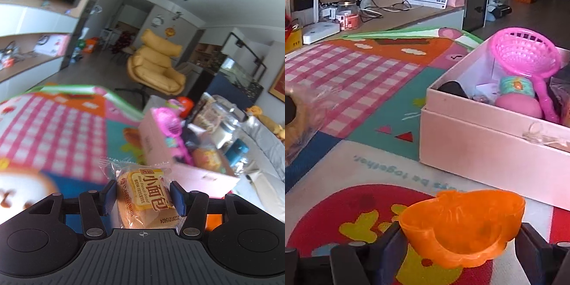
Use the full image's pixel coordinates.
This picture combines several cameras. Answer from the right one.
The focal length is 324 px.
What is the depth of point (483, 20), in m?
2.489
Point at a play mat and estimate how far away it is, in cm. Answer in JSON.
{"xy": [352, 102], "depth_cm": 33.4}
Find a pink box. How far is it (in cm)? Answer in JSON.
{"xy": [547, 163], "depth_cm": 22.1}
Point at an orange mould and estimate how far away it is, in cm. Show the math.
Pixel: (462, 226)
Opposite edges: (402, 230), (520, 228)
Size in pixels = √((520 − 402)² + (230 − 228)²) = 118 px
Physical size ≈ 4.5 cm
Distance = focal length × physical size ÷ size in pixels = 324 × 4.5 ÷ 118 = 12.4 cm
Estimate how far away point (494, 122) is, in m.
0.221
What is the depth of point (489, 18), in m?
2.685
